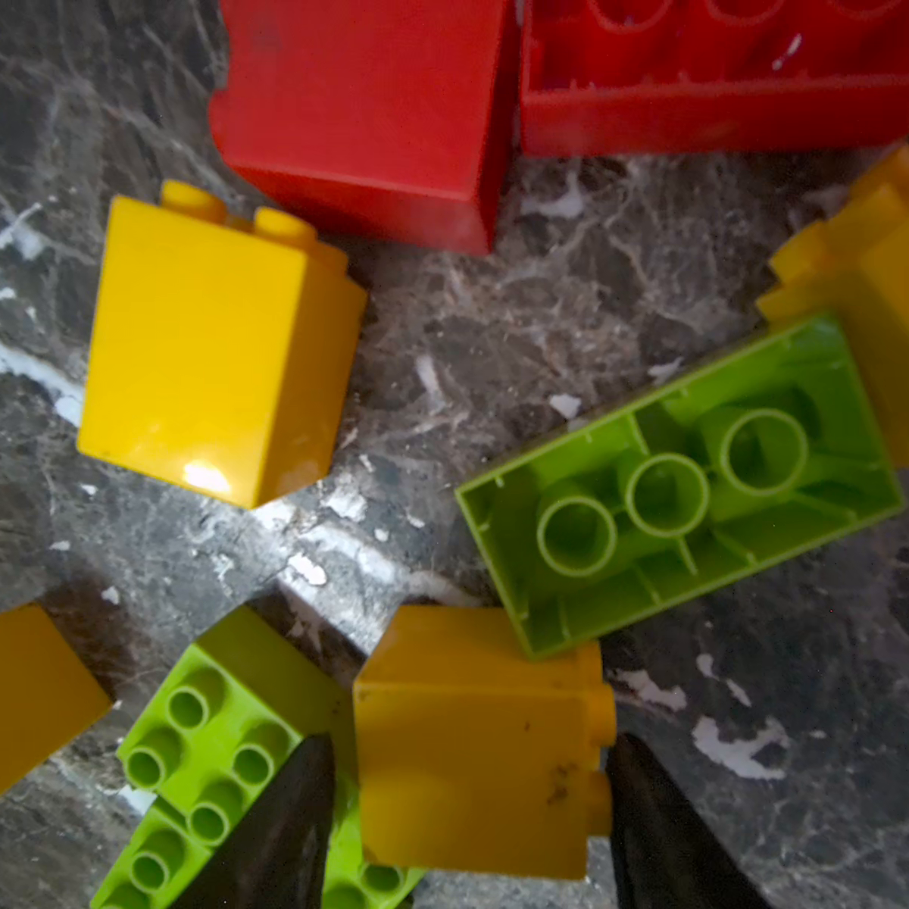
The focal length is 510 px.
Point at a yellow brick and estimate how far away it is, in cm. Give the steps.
Location: (477, 794)
Edge pixels: (356, 731), (604, 749)
Size in pixels = sqrt((604 - 356)^2 + (749 - 731)^2) = 249 px
Physical size: about 4.1 cm
Distance from the camera = focal length * physical size / size in pixels = 510 * 4.1 / 249 = 8.4 cm
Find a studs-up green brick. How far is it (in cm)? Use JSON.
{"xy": [207, 730], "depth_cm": 10.3}
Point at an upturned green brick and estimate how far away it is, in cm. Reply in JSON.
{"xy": [680, 487], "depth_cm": 8.7}
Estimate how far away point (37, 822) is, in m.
0.14
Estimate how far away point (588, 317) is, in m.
0.10
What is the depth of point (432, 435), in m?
0.11
